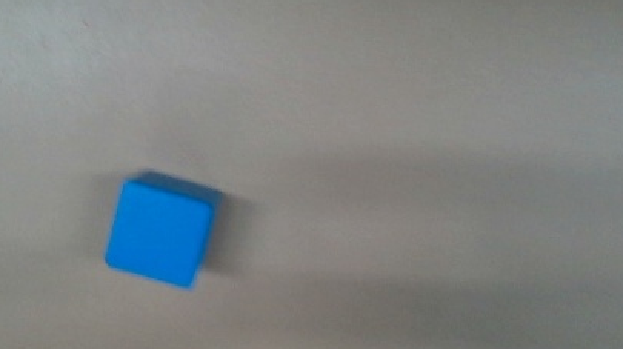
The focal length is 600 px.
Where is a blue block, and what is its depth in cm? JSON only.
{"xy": [166, 212], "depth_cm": 31.9}
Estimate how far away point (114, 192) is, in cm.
36.9
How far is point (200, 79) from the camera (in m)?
0.355
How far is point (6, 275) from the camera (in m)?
0.382
